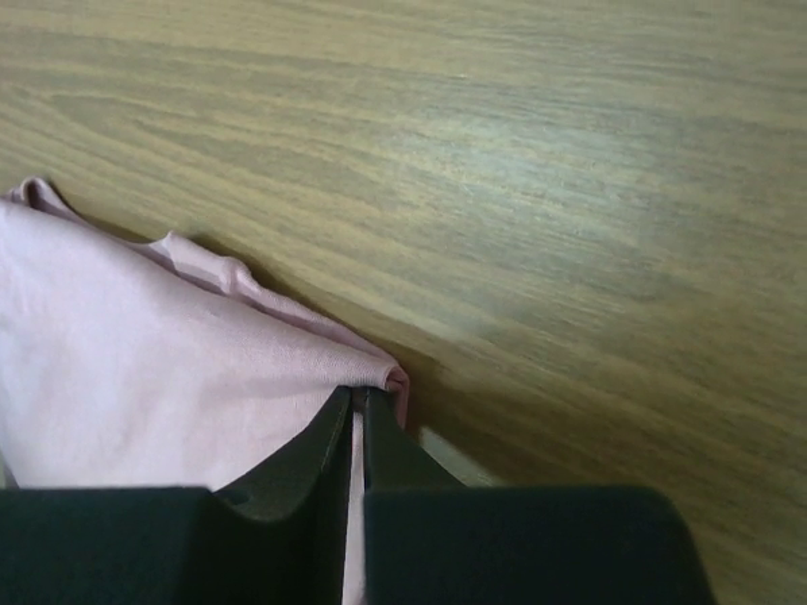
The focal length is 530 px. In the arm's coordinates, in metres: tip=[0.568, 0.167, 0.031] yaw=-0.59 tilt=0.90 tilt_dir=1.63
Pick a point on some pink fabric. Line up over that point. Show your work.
Pink fabric: at (142, 363)
Spot straight below the gripper: (380, 387)
Error right in the image ≈ -0.112 m
Error up in the image ≈ -0.007 m, after correcting for the viewing angle (in raw pixels, the point is above the landing spot)
Image right, in the arm's axes = (cos(yaw), sin(yaw)) = (cos(-0.59), sin(-0.59)) = (0.831, -0.556)
Image up, in the arm's axes = (-sin(yaw), cos(yaw)) = (0.556, 0.831)
Move = error right × image right + error up × image up = -0.112 × (0.831, -0.556) + (-0.007) × (0.556, 0.831) = (-0.097, 0.056) m
New position = tip + move = (0.568, 0.167) + (-0.097, 0.056) = (0.471, 0.223) m
Distance to move = √((-0.097)² + 0.056²) = 0.112 m
Lined up before moving (within 0.02 m)? 0.112 ≥ 0.02, so no
